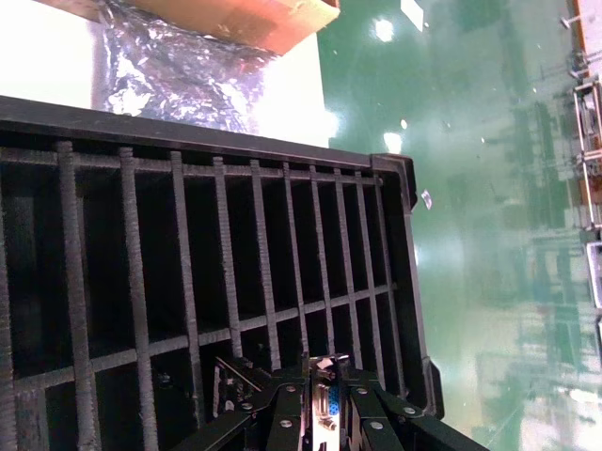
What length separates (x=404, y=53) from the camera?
232.4 cm

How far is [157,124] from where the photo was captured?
0.872ft

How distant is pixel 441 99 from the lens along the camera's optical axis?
262.9 centimetres

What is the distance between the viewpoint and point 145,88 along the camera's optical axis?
372 mm

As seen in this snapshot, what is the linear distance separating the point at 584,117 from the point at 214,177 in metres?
6.959

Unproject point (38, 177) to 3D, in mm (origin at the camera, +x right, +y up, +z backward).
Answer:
(-189, 36, -261)

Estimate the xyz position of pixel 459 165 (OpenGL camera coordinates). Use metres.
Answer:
(1.157, 0.460, -2.714)

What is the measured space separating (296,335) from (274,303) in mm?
39

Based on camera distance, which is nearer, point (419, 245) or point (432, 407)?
point (432, 407)

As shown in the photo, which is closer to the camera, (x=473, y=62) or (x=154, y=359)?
(x=154, y=359)

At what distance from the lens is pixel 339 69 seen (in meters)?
1.844

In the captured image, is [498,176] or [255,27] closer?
[255,27]

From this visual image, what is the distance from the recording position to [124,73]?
1.192ft

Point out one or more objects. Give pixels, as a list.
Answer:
- graphics card (326,407)

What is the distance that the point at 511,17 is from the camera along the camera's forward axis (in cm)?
403.6

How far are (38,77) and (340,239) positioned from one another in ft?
1.103

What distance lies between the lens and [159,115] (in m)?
0.378

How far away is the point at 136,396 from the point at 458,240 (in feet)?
8.630
